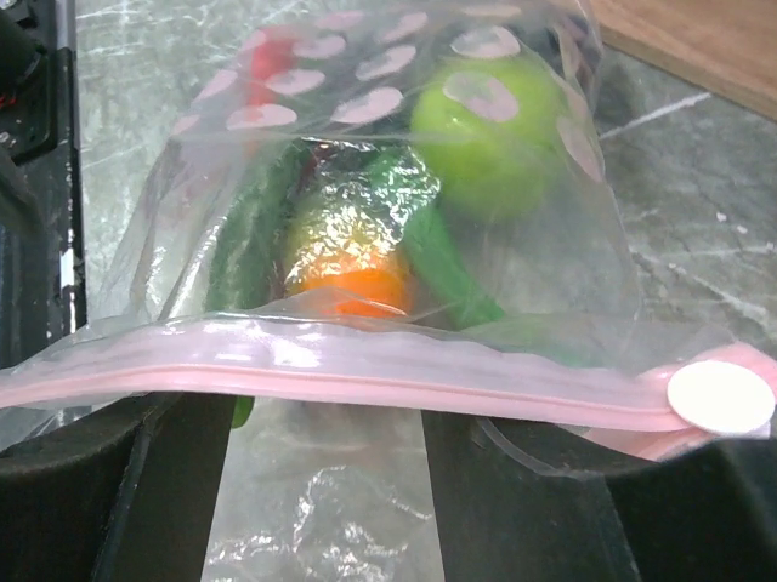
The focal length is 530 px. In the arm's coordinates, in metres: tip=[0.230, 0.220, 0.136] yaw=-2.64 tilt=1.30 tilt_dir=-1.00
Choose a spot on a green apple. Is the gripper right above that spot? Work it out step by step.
Green apple: at (492, 106)
Going straight down, the gripper lands at: (403, 428)
Error right in the image ≈ 0.059 m
Error up in the image ≈ 0.117 m
Image right, in the arm's axes = (cos(yaw), sin(yaw)) = (cos(-2.64), sin(-2.64)) = (-0.877, -0.481)
Image up, in the arm's axes = (-sin(yaw), cos(yaw)) = (0.481, -0.877)
Move = error right * image right + error up * image up = 0.059 * (-0.877, -0.481) + 0.117 * (0.481, -0.877) = (0.005, -0.131) m
Target = tip + move = (0.230, 0.220) + (0.005, -0.131) = (0.235, 0.089) m
Distance to move = sqrt(0.005^2 + (-0.131)^2) = 0.131 m
Lined up (within 0.02 m)? 0.131 >= 0.02, so no
